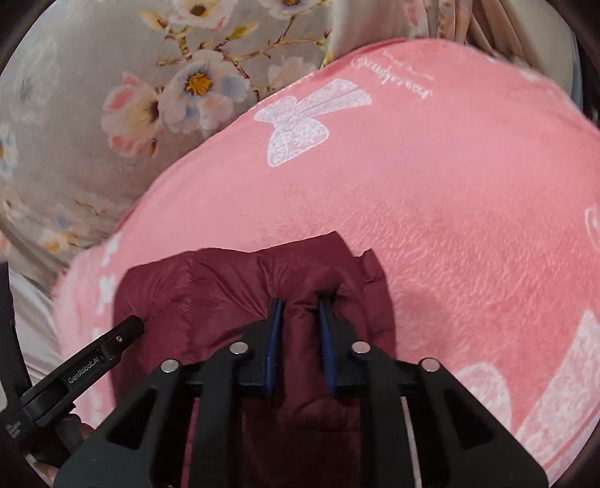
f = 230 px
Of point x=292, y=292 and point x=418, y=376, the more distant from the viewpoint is point x=292, y=292.
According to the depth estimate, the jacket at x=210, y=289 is 15 cm from the camera.
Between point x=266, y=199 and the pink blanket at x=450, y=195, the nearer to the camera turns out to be the pink blanket at x=450, y=195.
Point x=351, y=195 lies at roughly 24 cm from the camera.
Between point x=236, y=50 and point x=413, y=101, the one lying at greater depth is point x=236, y=50.
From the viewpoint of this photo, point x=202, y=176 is 42 cm away.
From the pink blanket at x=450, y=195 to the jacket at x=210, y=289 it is 22 cm.
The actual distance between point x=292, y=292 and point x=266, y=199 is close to 20 cm.
